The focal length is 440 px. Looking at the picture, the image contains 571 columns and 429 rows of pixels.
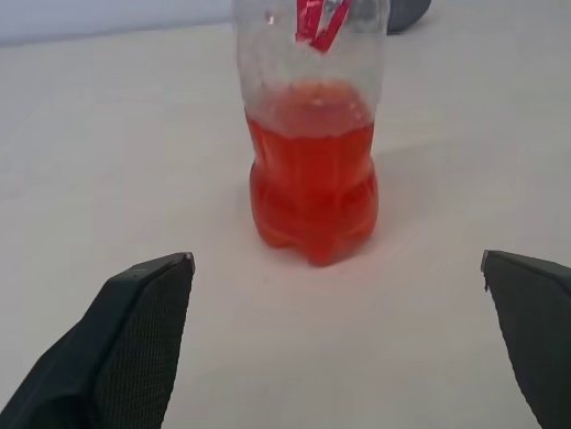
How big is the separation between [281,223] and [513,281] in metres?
0.122

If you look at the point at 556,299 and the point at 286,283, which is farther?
the point at 286,283

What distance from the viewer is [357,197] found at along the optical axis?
194mm

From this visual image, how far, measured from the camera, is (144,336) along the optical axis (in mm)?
73

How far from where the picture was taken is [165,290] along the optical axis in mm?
84

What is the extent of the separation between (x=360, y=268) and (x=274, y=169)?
0.197 feet

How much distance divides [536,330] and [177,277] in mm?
71

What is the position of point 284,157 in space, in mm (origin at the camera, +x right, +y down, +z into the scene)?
(0, -23, 180)

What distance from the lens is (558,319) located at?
72 mm

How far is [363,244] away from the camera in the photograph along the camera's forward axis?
0.693 ft

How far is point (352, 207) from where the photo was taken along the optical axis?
0.194 meters

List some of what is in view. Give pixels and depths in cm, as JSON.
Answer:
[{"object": "red drink", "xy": [314, 183], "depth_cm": 18.3}]

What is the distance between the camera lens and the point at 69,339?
0.065 m

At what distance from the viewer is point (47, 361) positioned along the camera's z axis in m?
0.062

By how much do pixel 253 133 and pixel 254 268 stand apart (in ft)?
0.204

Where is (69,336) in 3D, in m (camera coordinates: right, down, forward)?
(-0.032, 0.018, 0.065)
